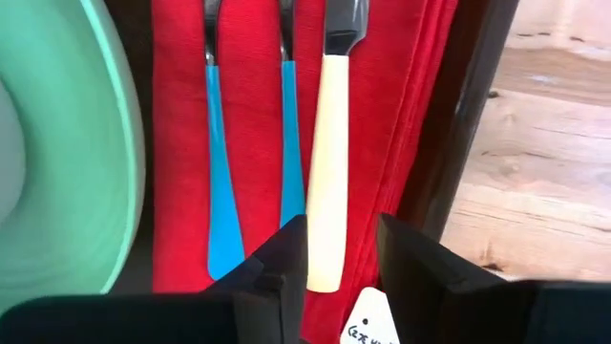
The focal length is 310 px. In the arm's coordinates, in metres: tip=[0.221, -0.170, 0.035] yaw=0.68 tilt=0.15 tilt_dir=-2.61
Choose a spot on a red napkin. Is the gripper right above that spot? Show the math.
Red napkin: pixel (258, 114)
Going straight down, the gripper lands at: (345, 193)
Error right in the picture ≈ -0.040 m
Error up in the picture ≈ 0.033 m
Picture right, in the arm's axes = (cos(yaw), sin(yaw)) = (cos(0.68), sin(0.68)) = (0.778, 0.629)
Picture up, in the arm's axes = (-sin(yaw), cos(yaw)) = (-0.629, 0.778)
Move = error right × picture right + error up × picture up = -0.040 × (0.778, 0.629) + 0.033 × (-0.629, 0.778) = (-0.052, 0.001) m
Target = tip + move = (0.221, -0.170) + (-0.052, 0.001) = (0.169, -0.169) m
Length of the move = √((-0.052)² + 0.001²) = 0.052 m
Lined up (within 0.02 m)? 0.052 ≥ 0.02, so no
